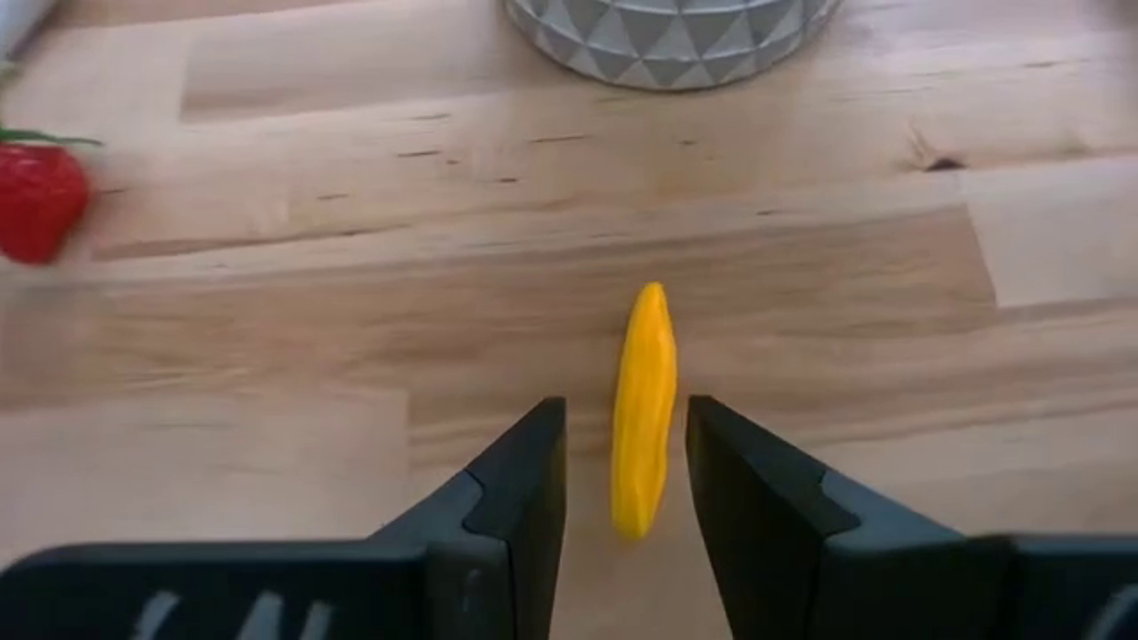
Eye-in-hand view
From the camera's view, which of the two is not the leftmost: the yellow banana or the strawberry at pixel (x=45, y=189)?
the yellow banana
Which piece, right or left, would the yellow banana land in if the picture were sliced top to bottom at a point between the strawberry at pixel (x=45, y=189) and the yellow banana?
right
